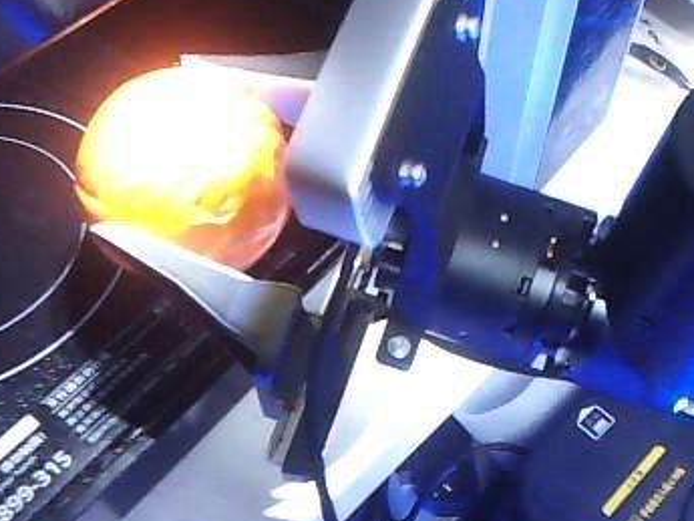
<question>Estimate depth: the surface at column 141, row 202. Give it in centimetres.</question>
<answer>27.2</answer>
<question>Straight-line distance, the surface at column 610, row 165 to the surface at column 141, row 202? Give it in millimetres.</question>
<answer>304</answer>
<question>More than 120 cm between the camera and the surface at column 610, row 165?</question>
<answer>no</answer>
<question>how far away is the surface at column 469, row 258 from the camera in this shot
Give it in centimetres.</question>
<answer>27.5</answer>
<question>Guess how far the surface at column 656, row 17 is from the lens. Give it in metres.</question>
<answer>0.556</answer>
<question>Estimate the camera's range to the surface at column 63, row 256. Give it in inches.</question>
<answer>15.2</answer>
